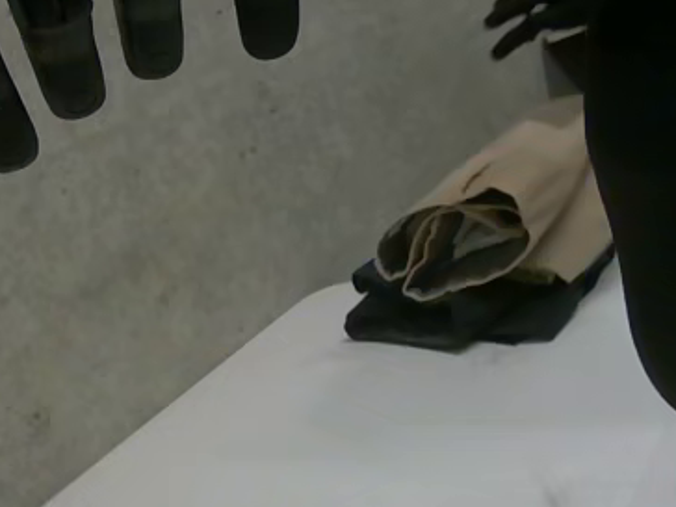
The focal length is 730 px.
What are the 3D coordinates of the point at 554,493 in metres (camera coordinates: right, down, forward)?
(0.125, 0.138, 0.417)

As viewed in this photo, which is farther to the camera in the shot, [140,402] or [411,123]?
[411,123]

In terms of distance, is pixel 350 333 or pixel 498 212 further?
pixel 350 333

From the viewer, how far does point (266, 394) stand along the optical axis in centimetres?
72.4

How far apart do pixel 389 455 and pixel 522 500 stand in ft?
0.400

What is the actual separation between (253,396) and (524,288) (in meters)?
0.288

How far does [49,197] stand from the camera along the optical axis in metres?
0.743

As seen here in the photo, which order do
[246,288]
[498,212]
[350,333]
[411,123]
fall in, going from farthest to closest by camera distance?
[411,123] → [246,288] → [350,333] → [498,212]

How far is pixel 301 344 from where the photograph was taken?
0.824m

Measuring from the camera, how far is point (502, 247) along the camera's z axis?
0.622m

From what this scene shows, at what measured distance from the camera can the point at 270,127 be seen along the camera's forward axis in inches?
39.66

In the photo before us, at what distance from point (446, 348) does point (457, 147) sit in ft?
2.562

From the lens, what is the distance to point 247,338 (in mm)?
921

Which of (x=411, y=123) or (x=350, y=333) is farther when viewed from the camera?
(x=411, y=123)

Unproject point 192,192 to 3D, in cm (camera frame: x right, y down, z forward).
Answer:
(-17.8, -7.3, 88.9)

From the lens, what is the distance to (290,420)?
0.638 meters

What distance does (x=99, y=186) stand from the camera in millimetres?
792

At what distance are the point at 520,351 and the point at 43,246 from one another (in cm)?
47.7

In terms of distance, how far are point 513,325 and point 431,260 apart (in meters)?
0.091

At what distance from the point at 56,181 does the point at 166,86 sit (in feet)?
0.652

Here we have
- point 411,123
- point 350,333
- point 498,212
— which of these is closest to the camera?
point 498,212

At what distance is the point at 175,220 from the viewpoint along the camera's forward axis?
86.3cm

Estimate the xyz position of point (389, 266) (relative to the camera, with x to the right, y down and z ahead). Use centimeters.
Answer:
(4.7, 1.4, 69.6)
